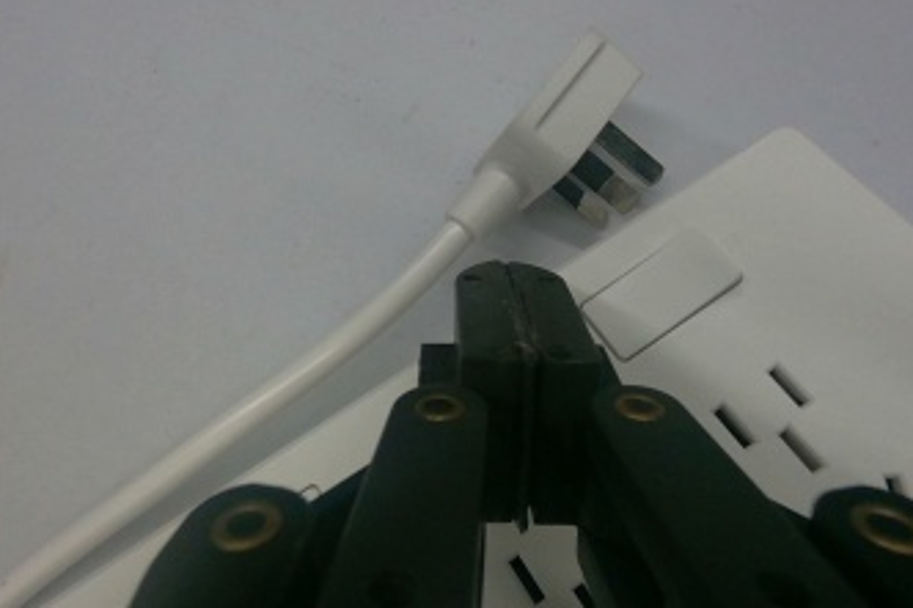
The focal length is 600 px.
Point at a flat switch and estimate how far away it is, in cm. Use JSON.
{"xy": [666, 290], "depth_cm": 11.4}
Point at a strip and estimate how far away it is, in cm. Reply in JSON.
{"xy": [834, 361], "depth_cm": 10.6}
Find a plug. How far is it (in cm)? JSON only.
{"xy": [565, 125], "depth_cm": 12.4}
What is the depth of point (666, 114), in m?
0.162
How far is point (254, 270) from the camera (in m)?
0.157
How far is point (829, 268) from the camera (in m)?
0.113
